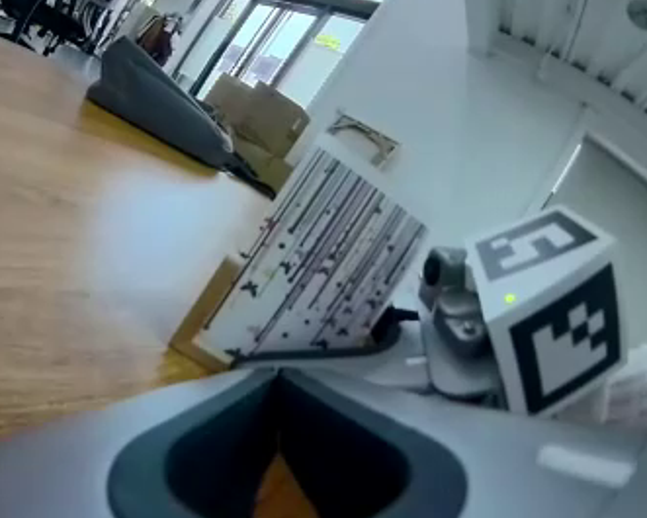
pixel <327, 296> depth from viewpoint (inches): 6.9
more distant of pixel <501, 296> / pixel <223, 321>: pixel <223, 321>
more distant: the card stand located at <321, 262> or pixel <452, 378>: card stand located at <321, 262>
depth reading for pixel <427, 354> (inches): 5.9
